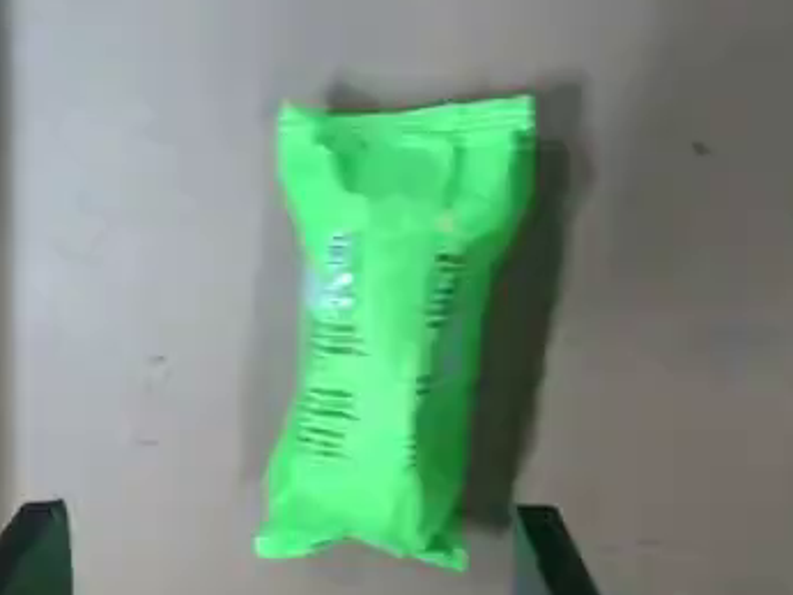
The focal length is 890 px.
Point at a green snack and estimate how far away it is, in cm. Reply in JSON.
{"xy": [405, 203], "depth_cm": 19.5}
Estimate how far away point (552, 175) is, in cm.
21.4
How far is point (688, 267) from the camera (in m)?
0.212
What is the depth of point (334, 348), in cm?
20.4
